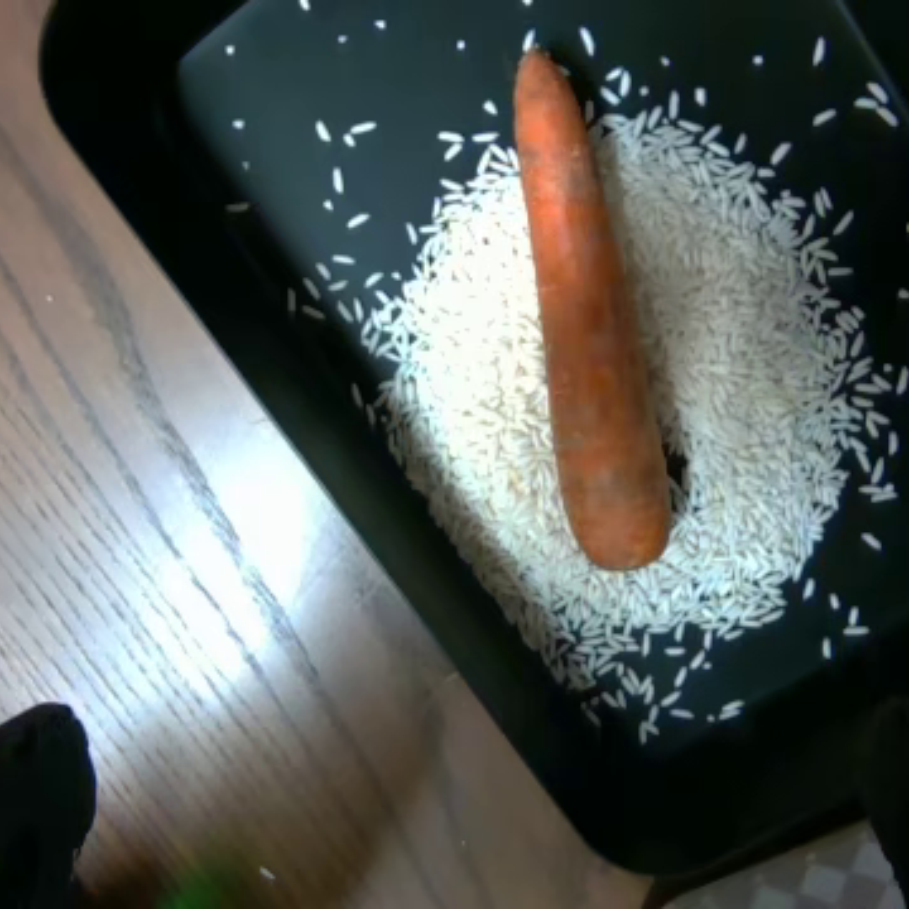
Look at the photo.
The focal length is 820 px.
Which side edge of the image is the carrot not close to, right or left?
Left.

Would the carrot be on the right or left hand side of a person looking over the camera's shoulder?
Right.

